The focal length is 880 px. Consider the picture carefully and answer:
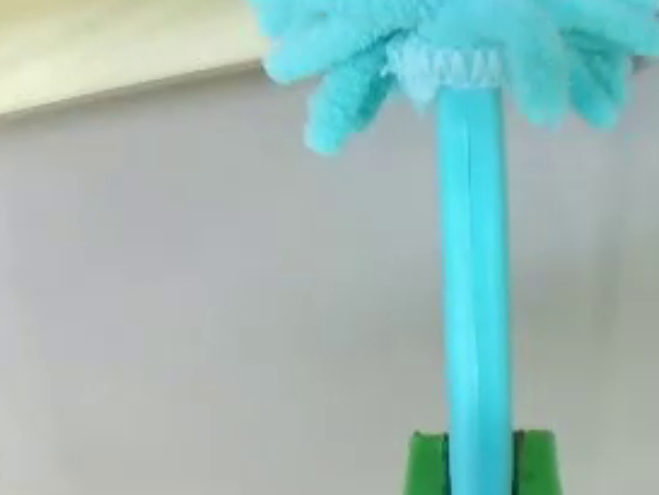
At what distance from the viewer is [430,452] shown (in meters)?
0.135

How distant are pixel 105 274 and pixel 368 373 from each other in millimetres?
146

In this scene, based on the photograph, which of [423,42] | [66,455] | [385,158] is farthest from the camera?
[66,455]

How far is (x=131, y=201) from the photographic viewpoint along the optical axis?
0.428 metres

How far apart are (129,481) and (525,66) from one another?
0.389 meters

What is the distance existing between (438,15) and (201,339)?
319 millimetres

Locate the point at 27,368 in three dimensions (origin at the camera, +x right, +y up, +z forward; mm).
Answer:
(-168, -67, 468)

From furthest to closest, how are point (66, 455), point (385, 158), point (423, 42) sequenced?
point (66, 455) → point (385, 158) → point (423, 42)

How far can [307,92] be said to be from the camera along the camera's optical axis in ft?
1.269

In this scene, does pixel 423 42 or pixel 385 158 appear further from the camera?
pixel 385 158

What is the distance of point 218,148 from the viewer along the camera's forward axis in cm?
40.7

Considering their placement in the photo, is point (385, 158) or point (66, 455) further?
point (66, 455)

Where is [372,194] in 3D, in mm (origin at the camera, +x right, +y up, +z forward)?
(18, 23, 380)

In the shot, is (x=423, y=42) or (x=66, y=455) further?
(x=66, y=455)

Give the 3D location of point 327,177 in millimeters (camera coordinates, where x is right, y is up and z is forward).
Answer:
(-1, 31, 388)

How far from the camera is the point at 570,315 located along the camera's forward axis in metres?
0.355

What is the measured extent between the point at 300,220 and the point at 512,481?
277 mm

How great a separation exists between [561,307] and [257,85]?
167mm

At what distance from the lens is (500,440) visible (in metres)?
0.123

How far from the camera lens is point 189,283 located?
16.56 inches

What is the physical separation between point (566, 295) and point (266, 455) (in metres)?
0.164

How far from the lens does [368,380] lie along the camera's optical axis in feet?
1.289

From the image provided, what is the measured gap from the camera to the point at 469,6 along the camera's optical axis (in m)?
0.121
